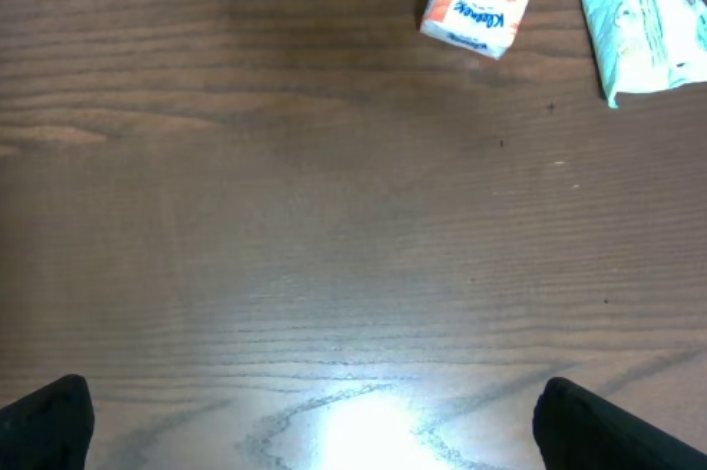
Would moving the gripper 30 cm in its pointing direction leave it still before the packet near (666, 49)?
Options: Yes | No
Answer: No
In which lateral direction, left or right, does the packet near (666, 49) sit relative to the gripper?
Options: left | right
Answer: right
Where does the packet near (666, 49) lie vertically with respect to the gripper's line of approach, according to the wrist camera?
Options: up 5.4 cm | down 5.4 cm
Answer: up 5.4 cm
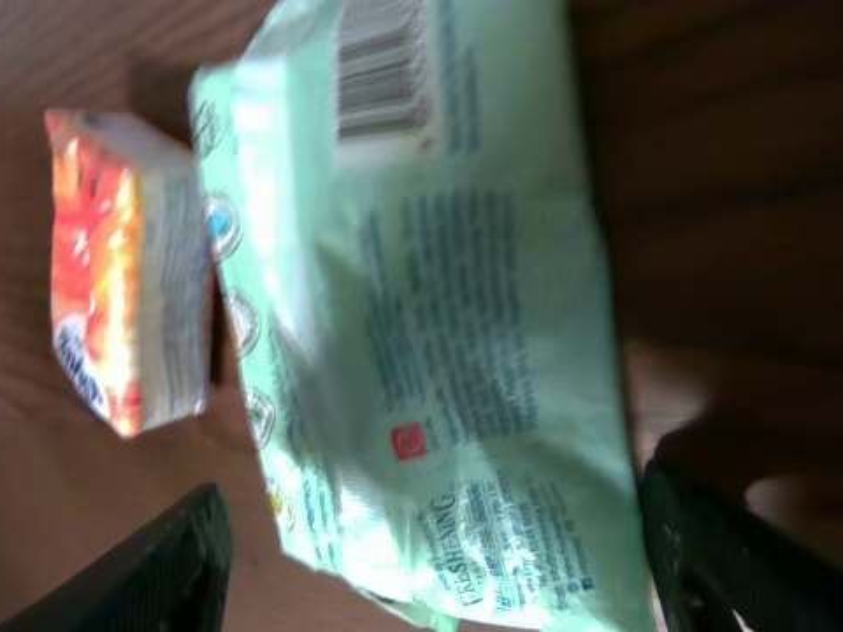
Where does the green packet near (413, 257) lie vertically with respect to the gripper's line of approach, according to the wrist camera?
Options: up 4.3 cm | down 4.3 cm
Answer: up 4.3 cm
